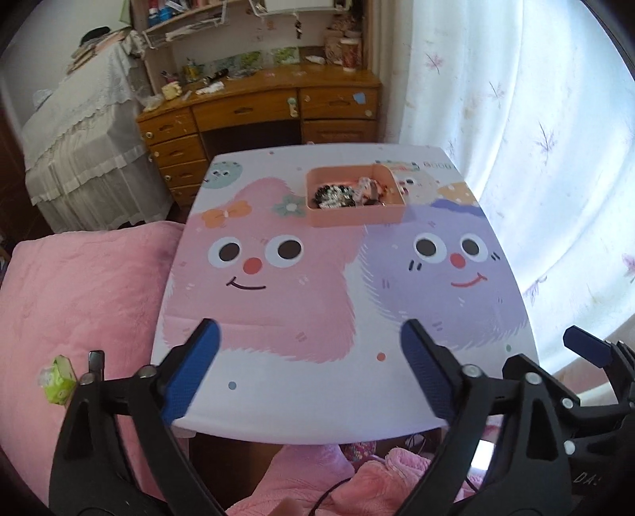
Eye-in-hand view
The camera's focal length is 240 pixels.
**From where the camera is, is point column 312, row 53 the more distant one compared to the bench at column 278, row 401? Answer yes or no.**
Yes

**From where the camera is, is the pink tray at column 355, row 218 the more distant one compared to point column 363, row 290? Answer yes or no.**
Yes

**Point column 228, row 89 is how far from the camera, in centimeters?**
87.9 cm

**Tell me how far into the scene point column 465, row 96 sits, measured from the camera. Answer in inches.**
15.9 in

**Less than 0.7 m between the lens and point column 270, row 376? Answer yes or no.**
Yes

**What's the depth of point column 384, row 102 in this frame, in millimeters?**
873 mm

